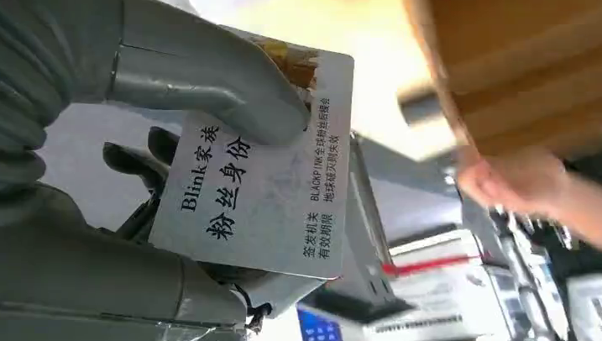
**Question:** Report the depth value at point [529, 269]. Give it in inches. Digits only.
**Answer:** 75.5

**Question:** depth from camera for point [591, 111]
Give it in inches. Digits only.
**Answer:** 6.8

**Question:** I need the actual distance from point [440, 147] to point [535, 93], not the on-screen one. Give it in inches. Digits only.
**Answer:** 16.6

**Question:** What's the distance to point [535, 93] from the camera position, in inches? Digits only.
**Answer:** 6.6

**Question:** Distance between point [451, 7] and point [599, 283] please
Give it in inches. Digits only.
**Answer:** 79.6

**Question:** Estimate the camera's range to point [599, 283]. Give it in inches. Digits only.
**Answer:** 64.0

**Question:** What distance separates point [531, 95] from the camera, in inches? Digits only.
**Answer:** 6.6

**Question:** Tell me the distance from the viewpoint to point [440, 147]. Give it in inches. Digits only.
**Answer:** 22.6

